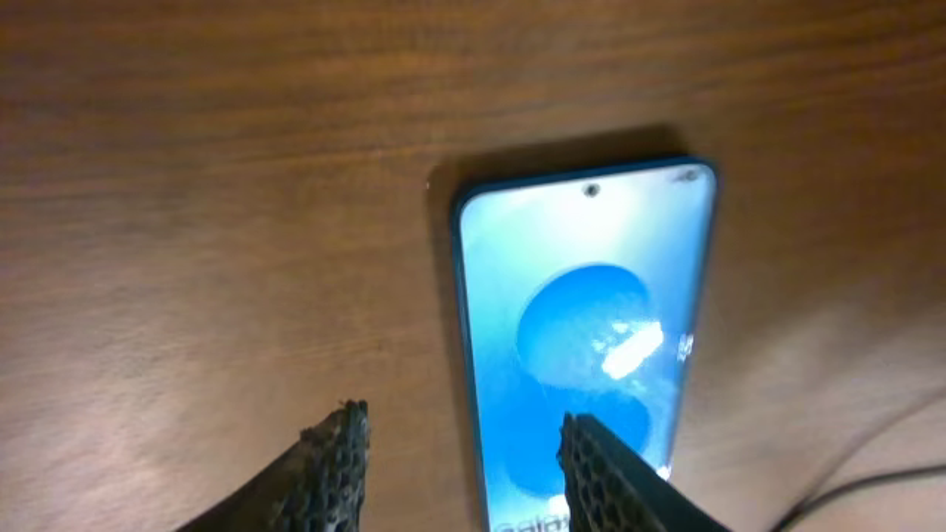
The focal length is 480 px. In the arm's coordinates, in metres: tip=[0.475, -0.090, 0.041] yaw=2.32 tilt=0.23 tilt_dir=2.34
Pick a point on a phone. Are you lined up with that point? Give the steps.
Phone: pixel (580, 243)
Where the gripper would land: (434, 316)
Offset right in the image ≈ 0.037 m
Offset up in the image ≈ 0.024 m
Image right, in the arm's axes = (cos(yaw), sin(yaw)) = (cos(2.32), sin(2.32)) = (-0.681, 0.732)
Image up, in the arm's axes = (-sin(yaw), cos(yaw)) = (-0.732, -0.681)
Move = offset right × image right + offset up × image up = 0.037 × (-0.681, 0.732) + 0.024 × (-0.732, -0.681) = (-0.043, 0.011) m
Goal = tip + move = (0.475, -0.090) + (-0.043, 0.011) = (0.432, -0.079) m
Length of the move = √((-0.043)² + 0.011²) = 0.044 m
Lined up (within 0.02 m)? 0.044 ≥ 0.02, so no
